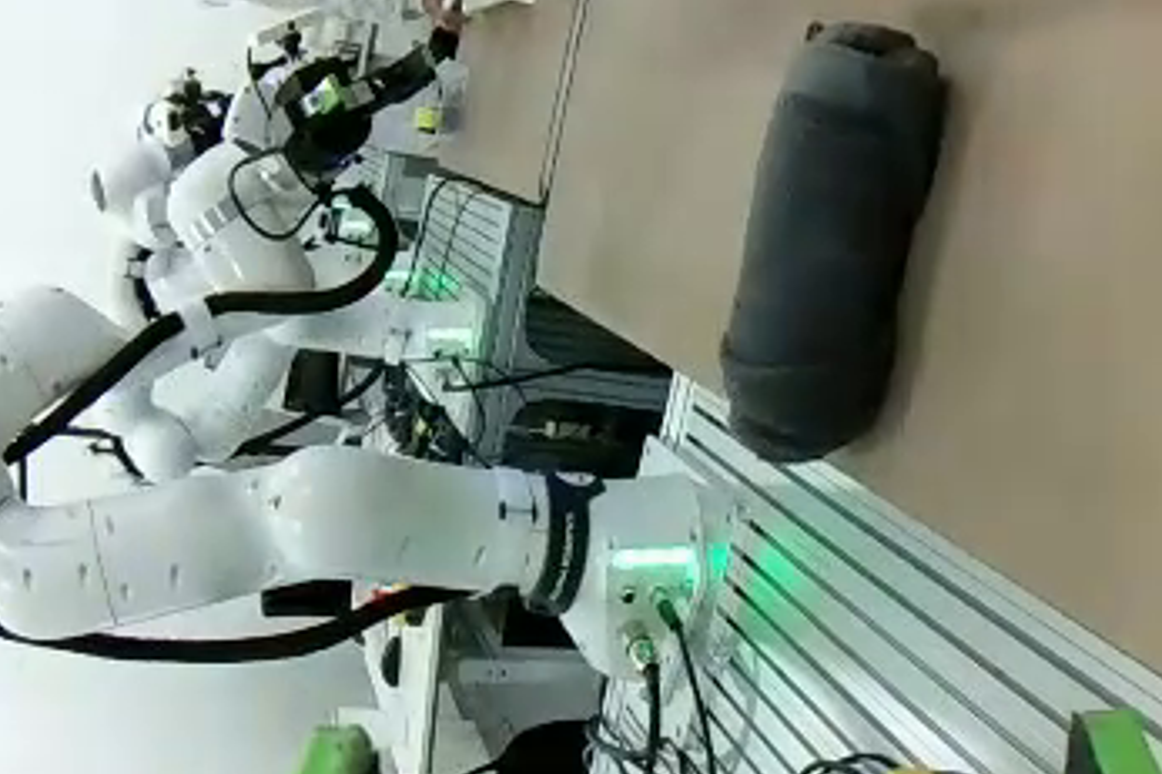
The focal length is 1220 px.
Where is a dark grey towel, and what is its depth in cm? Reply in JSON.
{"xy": [862, 105], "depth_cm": 53.3}
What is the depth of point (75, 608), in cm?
85.8
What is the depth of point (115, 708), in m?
3.88
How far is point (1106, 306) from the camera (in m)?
0.46
